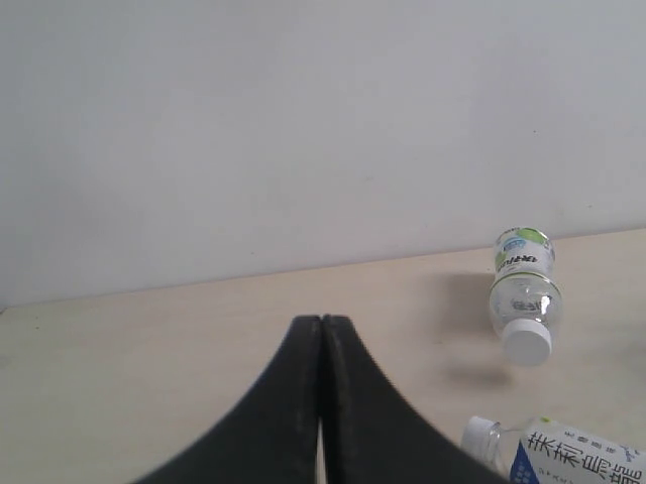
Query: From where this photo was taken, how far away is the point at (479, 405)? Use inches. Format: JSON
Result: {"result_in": 17.1}
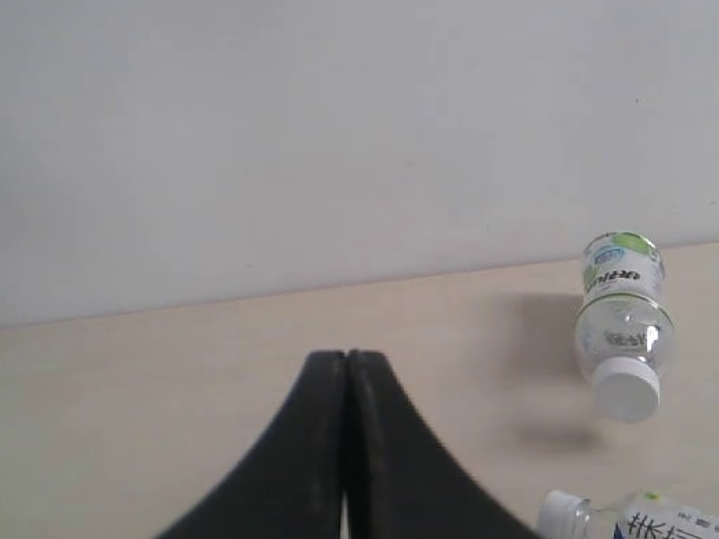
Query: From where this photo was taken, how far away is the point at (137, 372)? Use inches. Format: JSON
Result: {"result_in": 24.1}
